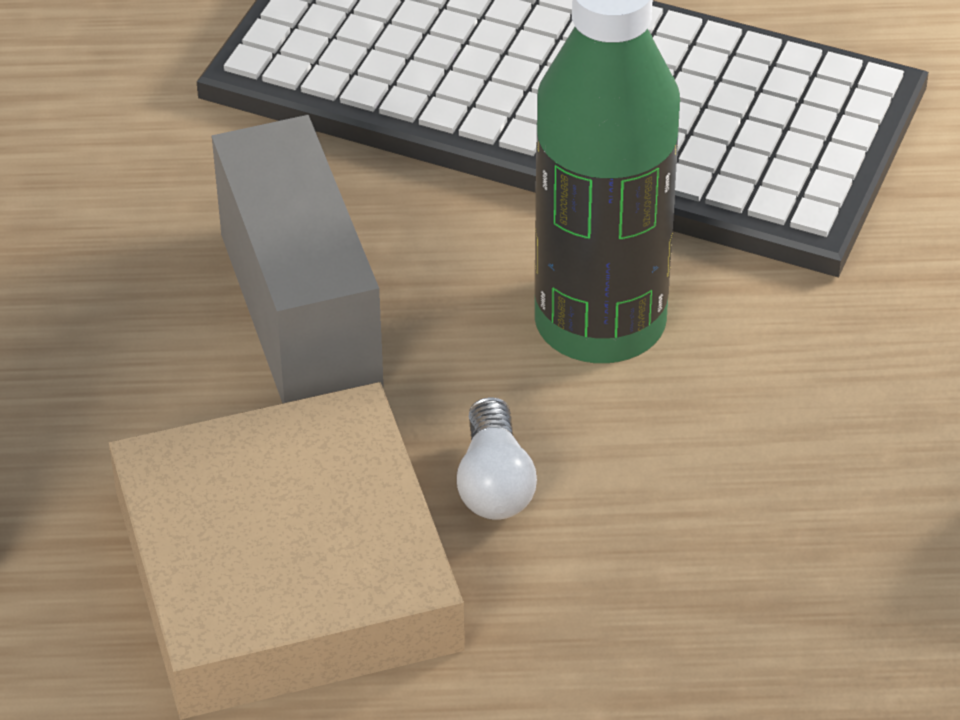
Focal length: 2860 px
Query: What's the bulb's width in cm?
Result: 2.6 cm
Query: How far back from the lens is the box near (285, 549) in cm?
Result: 106.8 cm
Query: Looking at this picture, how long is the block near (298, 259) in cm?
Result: 12.0 cm
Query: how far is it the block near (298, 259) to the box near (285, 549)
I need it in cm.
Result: 13.0 cm
